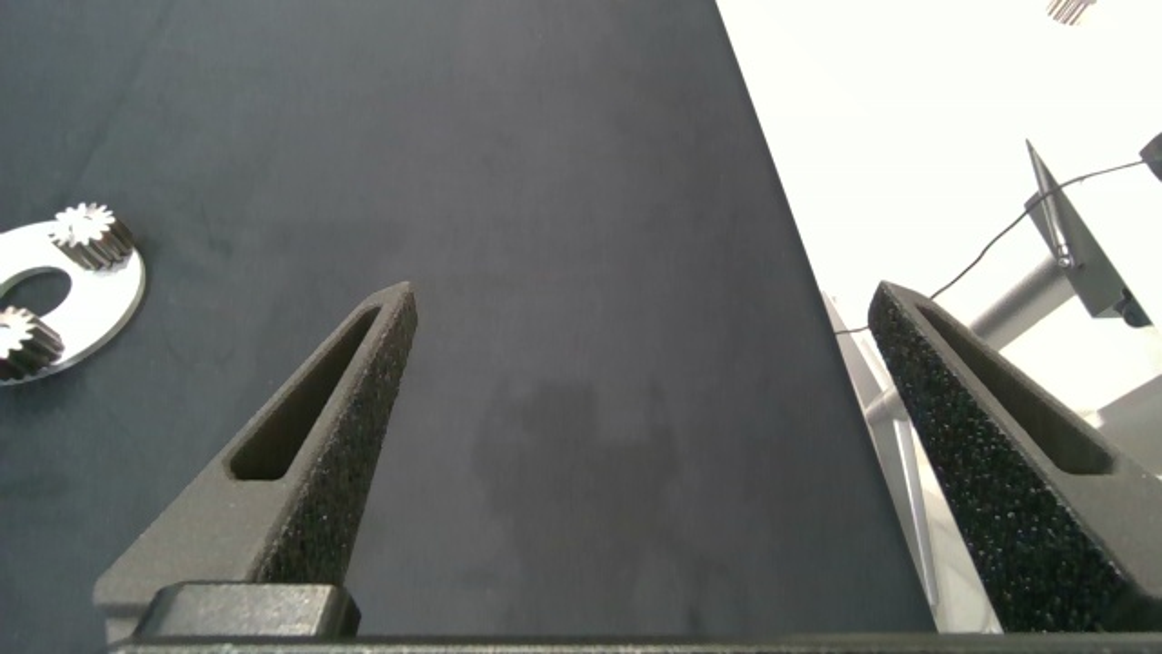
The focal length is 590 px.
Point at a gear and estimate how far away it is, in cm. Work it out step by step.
Location: (29, 342)
Edge pixels: (31, 313), (31, 375)
Span in pixels = 375 - 313 = 62 px
Real span ≈ 4.1 cm
Depth = focal length × real span / span in pixels = 590 × 4.1 / 62 = 39.0 cm
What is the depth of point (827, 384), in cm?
43.7
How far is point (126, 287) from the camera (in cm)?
42.8
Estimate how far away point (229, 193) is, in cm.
49.3
